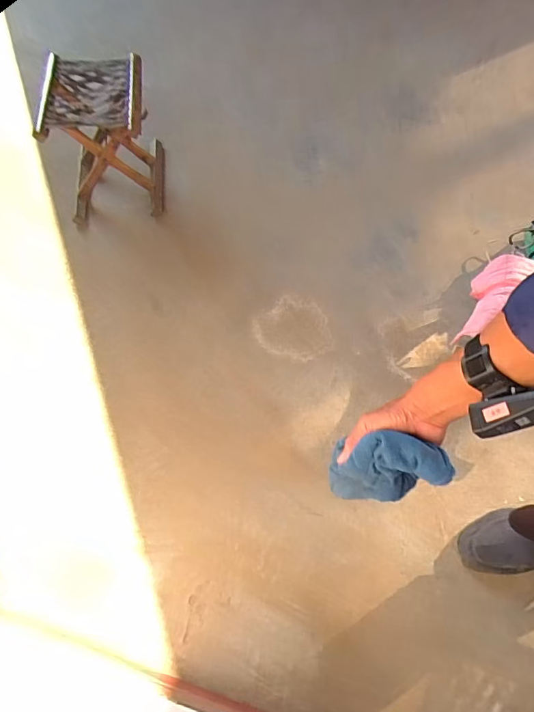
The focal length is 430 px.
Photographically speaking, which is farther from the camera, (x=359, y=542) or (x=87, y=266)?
(x=87, y=266)

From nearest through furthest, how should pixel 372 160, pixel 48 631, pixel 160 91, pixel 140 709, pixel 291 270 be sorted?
pixel 140 709 → pixel 48 631 → pixel 291 270 → pixel 372 160 → pixel 160 91

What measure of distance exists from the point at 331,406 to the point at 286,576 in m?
0.348

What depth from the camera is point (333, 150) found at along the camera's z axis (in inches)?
58.66

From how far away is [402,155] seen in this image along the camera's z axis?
1.315 m

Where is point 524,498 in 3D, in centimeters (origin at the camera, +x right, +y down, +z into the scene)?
(51.4, 28.4, 86.7)

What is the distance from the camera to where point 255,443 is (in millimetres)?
909

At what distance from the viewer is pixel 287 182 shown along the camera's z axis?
52.49 inches

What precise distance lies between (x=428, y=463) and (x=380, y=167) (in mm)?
1073

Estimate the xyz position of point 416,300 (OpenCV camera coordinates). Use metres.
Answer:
(0.371, -0.138, 1.080)

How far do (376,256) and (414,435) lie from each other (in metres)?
0.714

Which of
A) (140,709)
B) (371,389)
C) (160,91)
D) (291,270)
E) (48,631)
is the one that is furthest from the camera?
(160,91)

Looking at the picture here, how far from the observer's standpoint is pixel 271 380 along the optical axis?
0.976 m

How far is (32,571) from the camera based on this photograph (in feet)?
2.631

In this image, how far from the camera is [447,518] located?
84.1cm

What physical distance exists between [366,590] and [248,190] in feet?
3.589

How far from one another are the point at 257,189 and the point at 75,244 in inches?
21.79

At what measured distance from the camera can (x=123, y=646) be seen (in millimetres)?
762

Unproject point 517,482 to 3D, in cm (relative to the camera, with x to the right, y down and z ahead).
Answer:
(50.6, 25.6, 87.9)

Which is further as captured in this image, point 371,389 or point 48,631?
point 371,389

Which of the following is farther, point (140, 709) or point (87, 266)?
point (87, 266)

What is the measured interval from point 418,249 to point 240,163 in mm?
580

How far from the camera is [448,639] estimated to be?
756 millimetres
